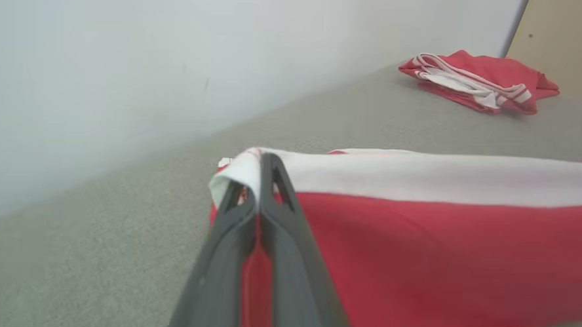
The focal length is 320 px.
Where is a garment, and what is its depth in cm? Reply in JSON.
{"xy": [490, 83], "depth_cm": 42.9}
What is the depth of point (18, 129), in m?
0.41
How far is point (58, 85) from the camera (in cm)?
42.0
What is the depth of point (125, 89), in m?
0.47
